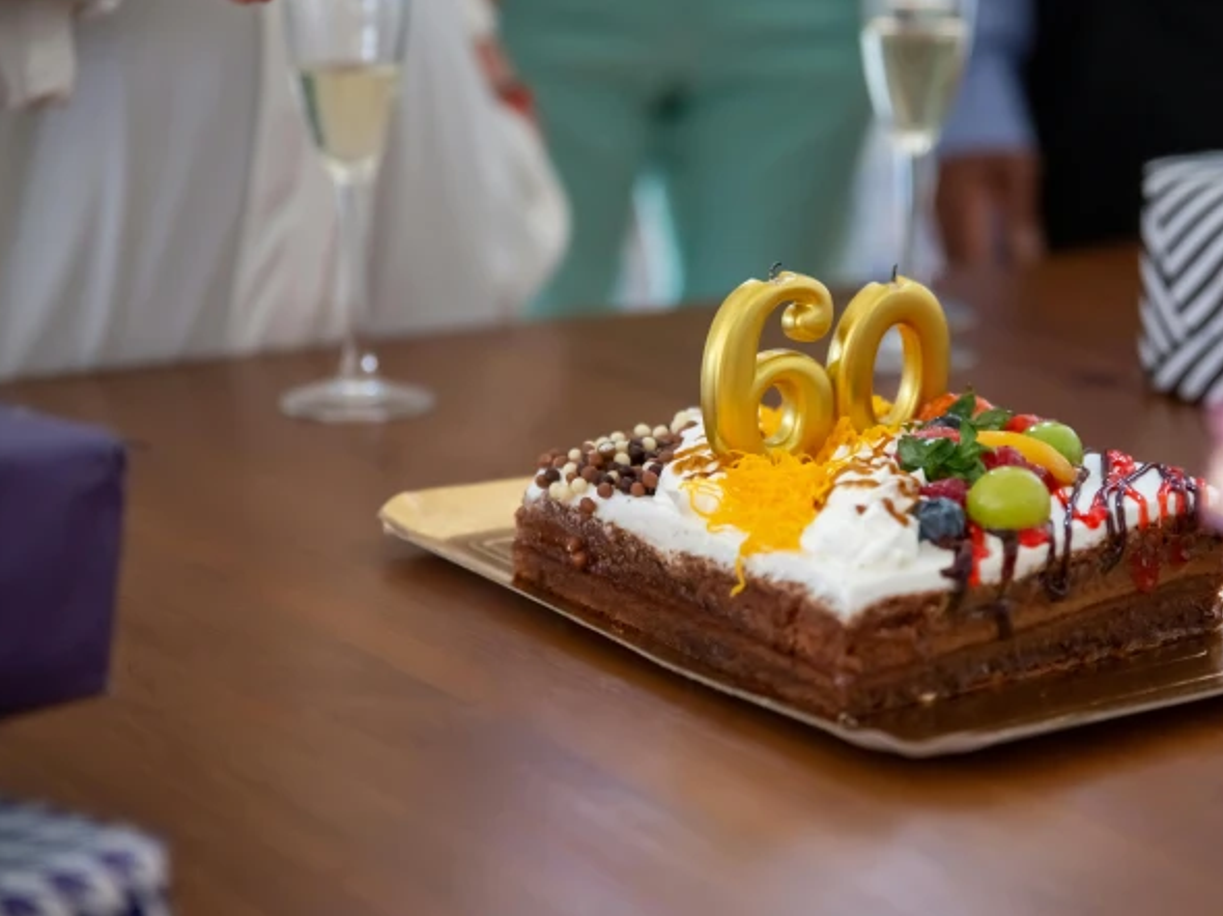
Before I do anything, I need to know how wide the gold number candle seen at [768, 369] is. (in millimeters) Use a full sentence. To fit around the gold number candle seen at [768, 369], the fingers should spread 47 mm.
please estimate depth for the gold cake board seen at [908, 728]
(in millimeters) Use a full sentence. The gold cake board seen at [908, 728] sits 1122 mm from the camera.
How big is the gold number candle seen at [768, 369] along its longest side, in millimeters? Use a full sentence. The actual length of the gold number candle seen at [768, 369] is close to 70 mm.
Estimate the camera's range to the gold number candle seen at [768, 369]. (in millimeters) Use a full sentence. The gold number candle seen at [768, 369] sits 1232 mm from the camera.
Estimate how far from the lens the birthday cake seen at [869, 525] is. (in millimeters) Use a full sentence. The estimated depth of the birthday cake seen at [869, 525] from the camera is 1152 mm.
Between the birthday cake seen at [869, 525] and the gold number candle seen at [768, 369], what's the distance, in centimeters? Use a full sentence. In the real scene, the birthday cake seen at [869, 525] and the gold number candle seen at [768, 369] are separated by 10.5 cm, point to point.
